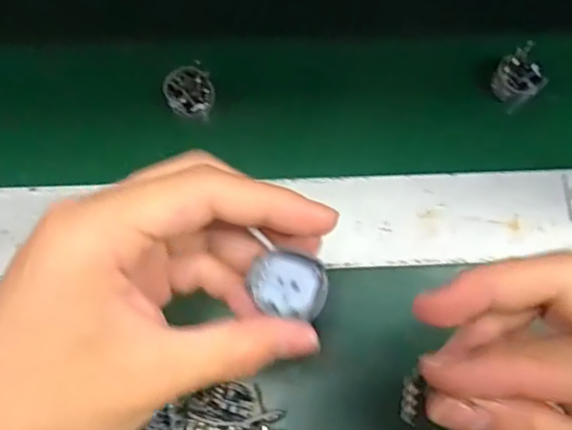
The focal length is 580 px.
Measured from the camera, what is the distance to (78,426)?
0.175 meters

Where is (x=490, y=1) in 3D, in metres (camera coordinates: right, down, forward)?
(0.230, -0.240, 0.652)

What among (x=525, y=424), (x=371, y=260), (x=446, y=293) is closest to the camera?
(x=525, y=424)

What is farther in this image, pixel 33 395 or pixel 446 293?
pixel 446 293

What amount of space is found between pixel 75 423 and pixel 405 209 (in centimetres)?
19.5

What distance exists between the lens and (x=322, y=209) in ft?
0.623

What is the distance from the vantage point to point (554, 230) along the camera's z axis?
309 millimetres

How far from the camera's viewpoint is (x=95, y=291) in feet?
0.546

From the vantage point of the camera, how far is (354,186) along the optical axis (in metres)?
0.311

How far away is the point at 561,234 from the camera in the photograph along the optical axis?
308 mm

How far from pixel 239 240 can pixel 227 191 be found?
0.042 metres

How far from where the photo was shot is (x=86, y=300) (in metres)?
0.166

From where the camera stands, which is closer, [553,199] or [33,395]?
[33,395]

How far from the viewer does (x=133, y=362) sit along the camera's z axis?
173mm

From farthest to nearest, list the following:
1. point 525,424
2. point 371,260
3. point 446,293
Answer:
1. point 371,260
2. point 446,293
3. point 525,424

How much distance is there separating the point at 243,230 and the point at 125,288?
0.058 m

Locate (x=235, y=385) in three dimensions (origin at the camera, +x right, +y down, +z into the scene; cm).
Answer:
(-2.4, 8.2, 27.9)

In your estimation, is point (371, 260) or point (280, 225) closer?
point (280, 225)

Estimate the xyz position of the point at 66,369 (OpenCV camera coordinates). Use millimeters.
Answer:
(-63, 45, 167)

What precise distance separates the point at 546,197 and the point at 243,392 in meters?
0.189

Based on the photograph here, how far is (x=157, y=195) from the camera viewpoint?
0.566 feet

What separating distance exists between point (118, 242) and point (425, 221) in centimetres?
18.5
